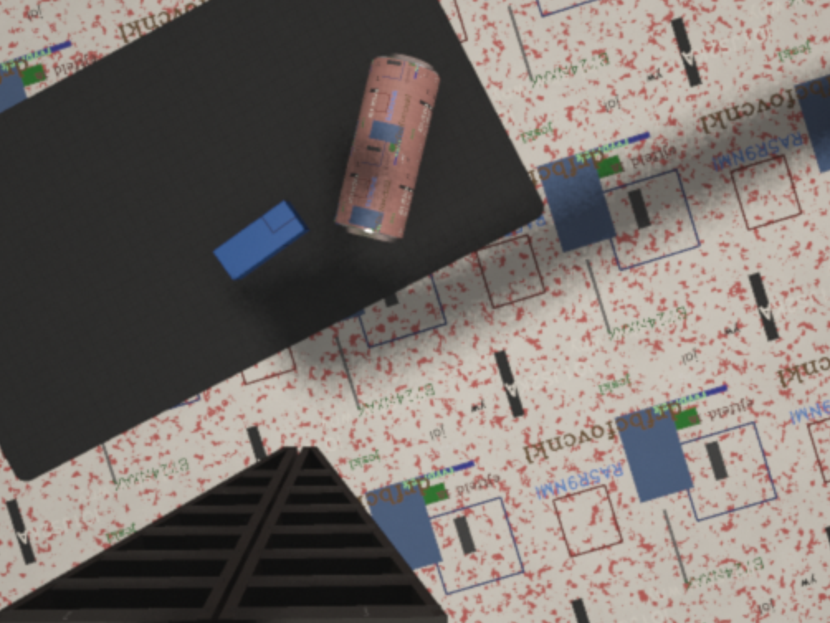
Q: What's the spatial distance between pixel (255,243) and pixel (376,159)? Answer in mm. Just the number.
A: 122
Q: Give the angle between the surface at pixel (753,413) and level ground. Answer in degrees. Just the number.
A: 0
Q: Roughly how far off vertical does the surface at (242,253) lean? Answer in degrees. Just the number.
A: 90
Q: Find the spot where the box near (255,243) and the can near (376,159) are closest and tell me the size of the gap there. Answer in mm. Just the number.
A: 27
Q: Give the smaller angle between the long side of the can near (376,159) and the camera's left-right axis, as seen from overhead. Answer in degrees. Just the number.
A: 77
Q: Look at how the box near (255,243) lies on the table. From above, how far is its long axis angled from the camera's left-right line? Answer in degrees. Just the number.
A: 35
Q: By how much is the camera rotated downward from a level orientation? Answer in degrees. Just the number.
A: 83
